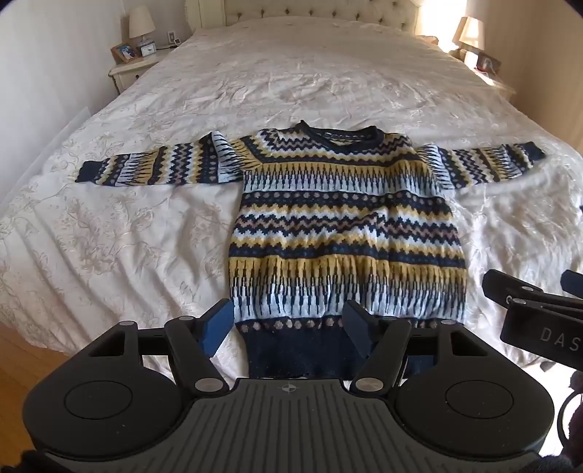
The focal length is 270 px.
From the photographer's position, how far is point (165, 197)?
0.47m

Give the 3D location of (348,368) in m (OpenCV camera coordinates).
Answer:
(0.080, 0.164, 0.326)

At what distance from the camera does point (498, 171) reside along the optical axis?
0.50 m

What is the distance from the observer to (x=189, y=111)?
2.182ft

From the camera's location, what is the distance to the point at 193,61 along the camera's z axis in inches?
38.47

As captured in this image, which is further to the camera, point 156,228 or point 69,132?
point 69,132

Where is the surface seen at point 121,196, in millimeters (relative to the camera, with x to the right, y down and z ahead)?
(-338, -97, 471)

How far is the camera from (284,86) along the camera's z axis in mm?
761

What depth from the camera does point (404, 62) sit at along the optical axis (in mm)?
999

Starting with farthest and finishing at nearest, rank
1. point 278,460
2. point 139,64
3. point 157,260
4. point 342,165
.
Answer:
point 139,64 → point 342,165 → point 157,260 → point 278,460

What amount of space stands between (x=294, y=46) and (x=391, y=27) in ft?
2.59

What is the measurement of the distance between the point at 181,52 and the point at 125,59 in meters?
0.71

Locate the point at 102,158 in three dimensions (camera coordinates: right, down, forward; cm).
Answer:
(-46.7, -21.7, 54.3)

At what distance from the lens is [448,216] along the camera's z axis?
427 mm

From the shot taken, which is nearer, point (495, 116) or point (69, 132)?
point (495, 116)

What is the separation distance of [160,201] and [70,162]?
1.193 feet

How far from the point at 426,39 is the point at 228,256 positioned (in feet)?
6.34

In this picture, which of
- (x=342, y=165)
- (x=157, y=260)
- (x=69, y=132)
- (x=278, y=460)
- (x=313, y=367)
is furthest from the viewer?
(x=69, y=132)

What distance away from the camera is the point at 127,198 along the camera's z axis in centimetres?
46.8

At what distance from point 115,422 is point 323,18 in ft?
6.33

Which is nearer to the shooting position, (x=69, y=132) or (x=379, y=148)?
(x=379, y=148)

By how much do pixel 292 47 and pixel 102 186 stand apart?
1088mm

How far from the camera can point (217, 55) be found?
1017 millimetres
